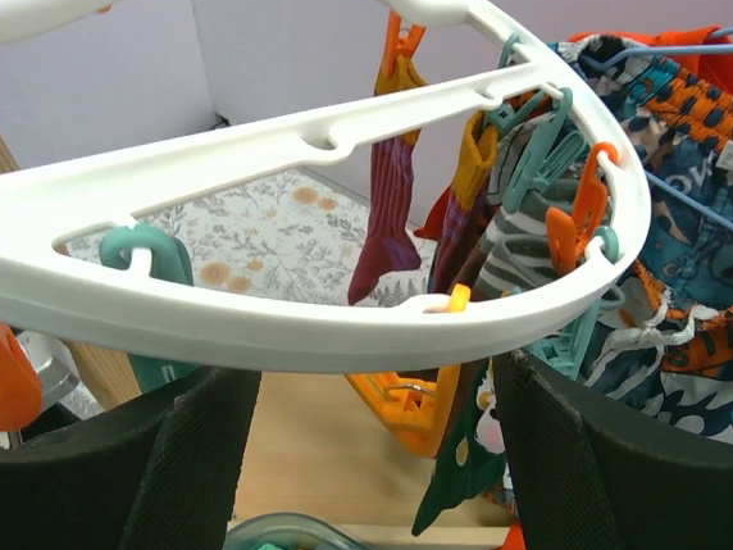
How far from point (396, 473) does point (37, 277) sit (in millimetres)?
504

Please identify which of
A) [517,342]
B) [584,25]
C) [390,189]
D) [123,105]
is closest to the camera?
[517,342]

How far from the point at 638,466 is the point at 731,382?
0.320 m

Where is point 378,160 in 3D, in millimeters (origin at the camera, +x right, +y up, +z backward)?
(10, 88, -391)

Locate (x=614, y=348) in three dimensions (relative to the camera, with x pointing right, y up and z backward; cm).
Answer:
(17.0, -5.0, -33.8)

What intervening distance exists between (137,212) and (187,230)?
2.248 feet

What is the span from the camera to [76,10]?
146 millimetres

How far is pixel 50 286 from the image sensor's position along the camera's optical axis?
7.9cm

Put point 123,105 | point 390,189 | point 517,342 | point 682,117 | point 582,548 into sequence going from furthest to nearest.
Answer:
1. point 123,105
2. point 390,189
3. point 682,117
4. point 517,342
5. point 582,548

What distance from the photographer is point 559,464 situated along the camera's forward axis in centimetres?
9.4

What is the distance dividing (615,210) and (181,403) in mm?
159

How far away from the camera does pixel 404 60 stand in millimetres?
346

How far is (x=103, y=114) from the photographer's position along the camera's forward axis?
0.771 meters

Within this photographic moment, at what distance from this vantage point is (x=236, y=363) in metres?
0.091

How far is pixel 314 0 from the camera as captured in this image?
67.6 centimetres

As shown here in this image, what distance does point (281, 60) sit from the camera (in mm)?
775

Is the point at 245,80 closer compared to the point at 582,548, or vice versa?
the point at 582,548

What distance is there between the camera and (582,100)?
246 millimetres

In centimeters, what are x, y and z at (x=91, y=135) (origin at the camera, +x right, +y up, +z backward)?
(-41.7, 21.2, -77.2)

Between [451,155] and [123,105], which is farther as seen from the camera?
[123,105]

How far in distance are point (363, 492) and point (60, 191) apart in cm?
49.0

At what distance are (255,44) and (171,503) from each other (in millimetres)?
813

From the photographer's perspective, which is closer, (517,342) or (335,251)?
(517,342)
